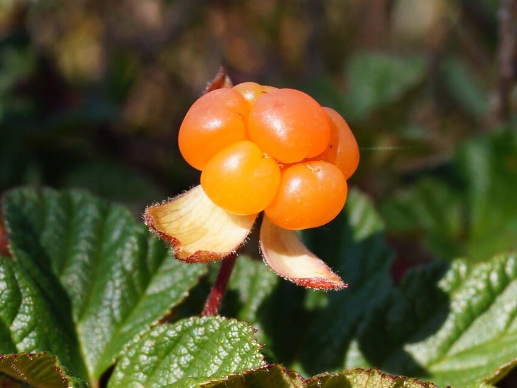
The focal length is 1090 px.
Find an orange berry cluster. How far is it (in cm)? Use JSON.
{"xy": [270, 154], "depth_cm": 10.0}
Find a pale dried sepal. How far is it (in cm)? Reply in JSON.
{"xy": [198, 226], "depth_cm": 10.4}
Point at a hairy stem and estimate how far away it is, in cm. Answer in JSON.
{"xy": [219, 285], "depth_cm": 11.0}
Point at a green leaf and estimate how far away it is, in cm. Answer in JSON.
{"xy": [74, 318], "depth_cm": 11.8}
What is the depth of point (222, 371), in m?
0.103
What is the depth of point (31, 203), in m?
0.124
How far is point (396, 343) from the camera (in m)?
0.123
